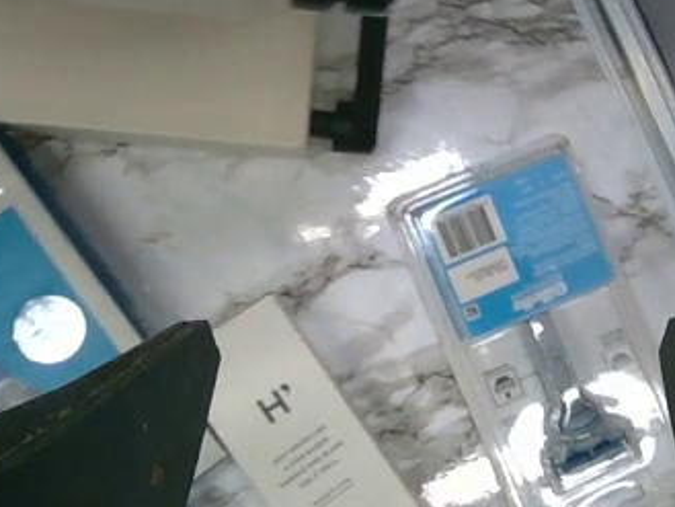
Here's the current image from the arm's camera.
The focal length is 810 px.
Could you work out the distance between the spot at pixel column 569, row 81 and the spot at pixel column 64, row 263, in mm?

Approx. 265 mm.

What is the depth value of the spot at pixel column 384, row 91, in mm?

Approx. 420 mm.

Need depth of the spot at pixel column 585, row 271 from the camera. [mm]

Approx. 390 mm.

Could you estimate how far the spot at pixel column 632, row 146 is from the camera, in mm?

Approx. 416 mm.

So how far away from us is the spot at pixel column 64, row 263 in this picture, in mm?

Approx. 384 mm.

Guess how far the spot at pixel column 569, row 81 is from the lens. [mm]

Approx. 418 mm.

